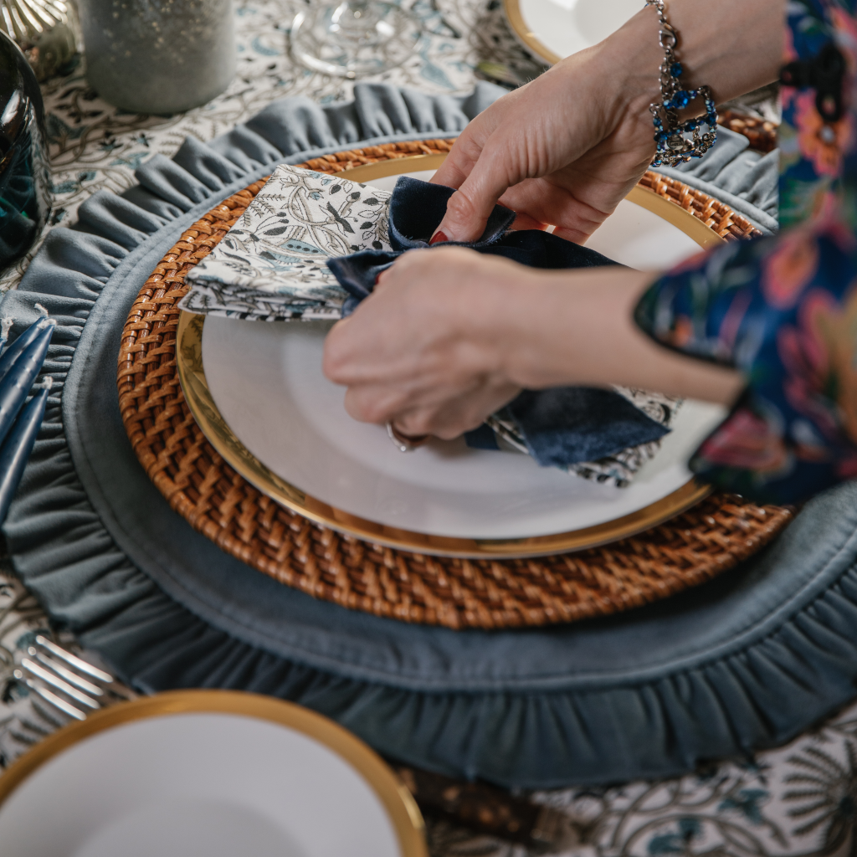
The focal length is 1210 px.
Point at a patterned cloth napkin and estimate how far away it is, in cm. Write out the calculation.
Pixel: (341, 269)
Edge pixels: (248, 211), (659, 440)
Span in pixels = sqrt((659 - 248)^2 + (440 - 211)^2) = 470 px
Actual span ≈ 24.6 cm
Depth = focal length * actual span / span in pixels = 1210 * 24.6 / 470 = 63.3 cm
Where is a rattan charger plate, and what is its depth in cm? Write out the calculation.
Pixel: (375, 562)
Edge pixels: (117, 382), (729, 567)
Span in pixels = sqrt((729 - 117)^2 + (567 - 382)^2) = 639 px
Actual span ≈ 30.8 cm
Depth = focal length * actual span / span in pixels = 1210 * 30.8 / 639 = 58.3 cm
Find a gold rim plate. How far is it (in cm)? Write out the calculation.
Pixel: (402, 536)
Edge pixels: (202, 428), (707, 489)
Span in pixels = sqrt((707 - 202)^2 + (489 - 428)^2) = 509 px
Actual span ≈ 24.5 cm
Depth = focal length * actual span / span in pixels = 1210 * 24.5 / 509 = 58.2 cm
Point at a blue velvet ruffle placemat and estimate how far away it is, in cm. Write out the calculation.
Pixel: (372, 661)
Edge pixels: (0, 307), (786, 739)
Span in pixels = sqrt((786 - 0)^2 + (739 - 307)^2) = 897 px
Actual span ≈ 42.6 cm
Depth = focal length * actual span / span in pixels = 1210 * 42.6 / 897 = 57.5 cm
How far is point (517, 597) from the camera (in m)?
0.564
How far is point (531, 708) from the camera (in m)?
0.547
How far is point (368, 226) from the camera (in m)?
0.689
